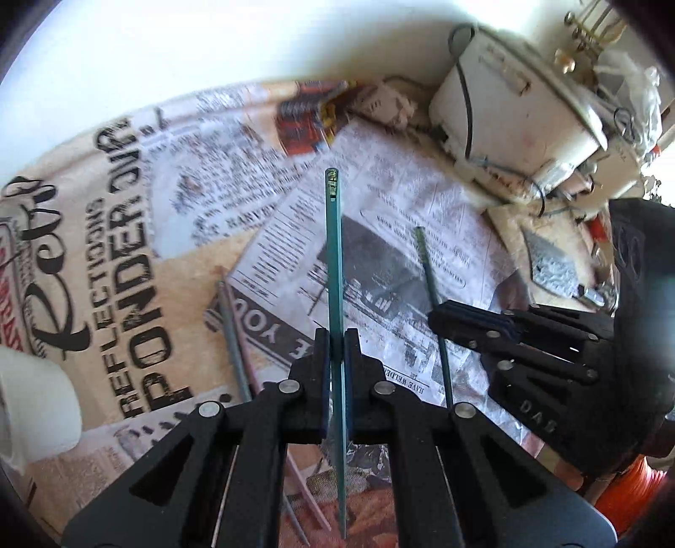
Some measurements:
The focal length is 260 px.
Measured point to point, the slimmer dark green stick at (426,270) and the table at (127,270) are 27.8 centimeters apart.
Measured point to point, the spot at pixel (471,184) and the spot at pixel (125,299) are 43.4 centimeters apart.
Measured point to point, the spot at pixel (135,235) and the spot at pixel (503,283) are 39.6 centimeters apart.
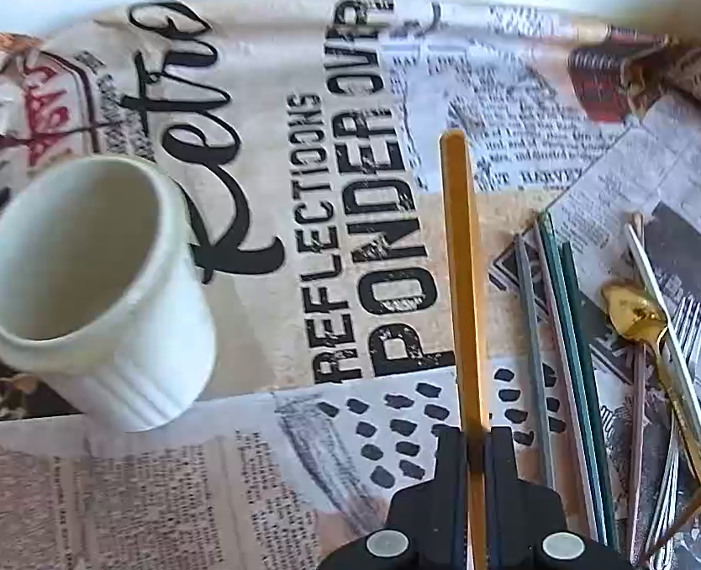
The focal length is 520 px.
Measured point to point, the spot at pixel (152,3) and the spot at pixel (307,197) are 18.2 centimeters apart.
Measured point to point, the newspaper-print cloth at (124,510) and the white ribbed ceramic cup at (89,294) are 9.7 centimeters apart.
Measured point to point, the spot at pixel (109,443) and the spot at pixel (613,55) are 48.1 centimeters apart.
